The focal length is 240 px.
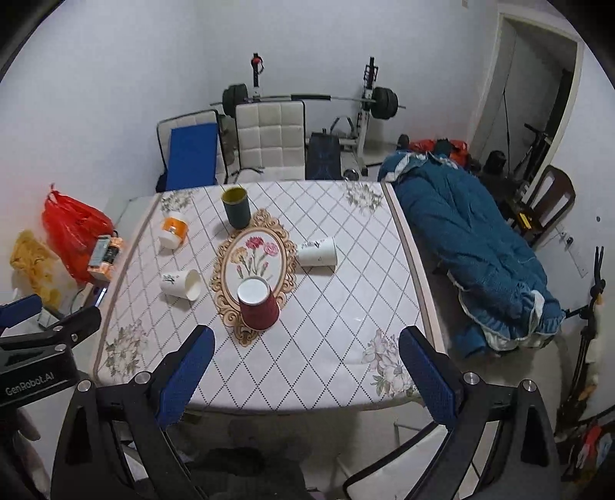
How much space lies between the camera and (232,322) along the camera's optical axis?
50.6 centimetres

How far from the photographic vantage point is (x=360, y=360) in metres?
0.46

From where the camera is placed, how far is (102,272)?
0.51 m

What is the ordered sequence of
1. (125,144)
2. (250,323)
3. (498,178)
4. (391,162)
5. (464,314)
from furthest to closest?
(498,178) → (391,162) → (464,314) → (125,144) → (250,323)

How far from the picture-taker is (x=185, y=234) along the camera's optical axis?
643mm

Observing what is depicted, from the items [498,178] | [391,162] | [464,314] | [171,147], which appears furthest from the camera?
[498,178]

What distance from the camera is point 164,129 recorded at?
3.596 feet

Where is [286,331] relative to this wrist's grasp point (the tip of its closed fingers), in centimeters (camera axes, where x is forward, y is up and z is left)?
(37.0, -11.6, 4.1)

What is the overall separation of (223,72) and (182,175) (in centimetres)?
138.7

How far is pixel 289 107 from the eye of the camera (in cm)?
113.1

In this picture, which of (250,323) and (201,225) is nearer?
(250,323)

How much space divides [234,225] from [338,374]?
0.48m

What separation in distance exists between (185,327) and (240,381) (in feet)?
0.60

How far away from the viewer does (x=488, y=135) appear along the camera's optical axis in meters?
2.03

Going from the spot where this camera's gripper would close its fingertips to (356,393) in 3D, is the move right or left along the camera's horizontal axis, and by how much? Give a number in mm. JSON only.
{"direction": "right", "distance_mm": 103}

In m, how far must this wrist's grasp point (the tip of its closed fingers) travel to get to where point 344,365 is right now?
0.38

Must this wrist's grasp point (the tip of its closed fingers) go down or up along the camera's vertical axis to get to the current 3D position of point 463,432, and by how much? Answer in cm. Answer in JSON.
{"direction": "down", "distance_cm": 1.6}

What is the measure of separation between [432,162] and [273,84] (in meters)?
1.61

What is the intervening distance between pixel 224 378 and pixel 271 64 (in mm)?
2379

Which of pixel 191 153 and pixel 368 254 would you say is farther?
pixel 191 153

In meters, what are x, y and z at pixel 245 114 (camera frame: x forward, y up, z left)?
(1.139, 0.842, 0.342)

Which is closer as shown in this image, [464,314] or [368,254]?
[368,254]

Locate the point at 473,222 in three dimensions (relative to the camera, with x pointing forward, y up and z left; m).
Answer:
(1.220, 0.247, -1.075)

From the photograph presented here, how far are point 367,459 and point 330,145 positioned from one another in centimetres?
236.0

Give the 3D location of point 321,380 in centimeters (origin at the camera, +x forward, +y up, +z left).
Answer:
(43.6, -24.2, -3.2)

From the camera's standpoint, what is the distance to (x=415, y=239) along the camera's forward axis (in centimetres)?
152.7

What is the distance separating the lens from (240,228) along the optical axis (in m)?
0.67
